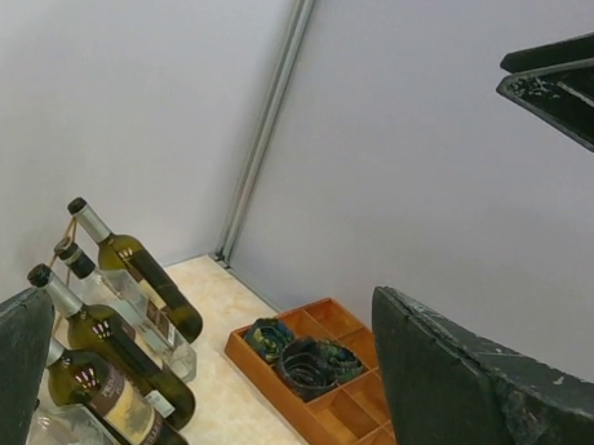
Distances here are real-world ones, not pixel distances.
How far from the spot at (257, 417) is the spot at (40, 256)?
Looks like 42.7 centimetres.
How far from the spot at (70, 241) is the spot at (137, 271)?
Looks like 13.5 centimetres.
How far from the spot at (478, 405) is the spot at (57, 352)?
Looks like 57.2 centimetres.
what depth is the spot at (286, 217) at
Approximately 113.4 centimetres.
